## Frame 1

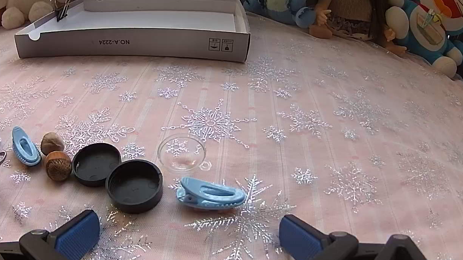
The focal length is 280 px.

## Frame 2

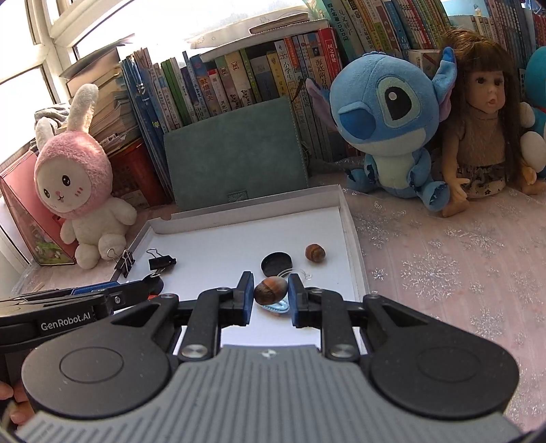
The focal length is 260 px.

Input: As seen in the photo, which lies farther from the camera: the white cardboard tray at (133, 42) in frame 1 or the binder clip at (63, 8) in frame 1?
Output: binder clip
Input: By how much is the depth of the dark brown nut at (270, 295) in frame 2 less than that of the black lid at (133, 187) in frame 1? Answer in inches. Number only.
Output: 1.1
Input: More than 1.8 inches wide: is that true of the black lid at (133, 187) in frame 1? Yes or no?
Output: no
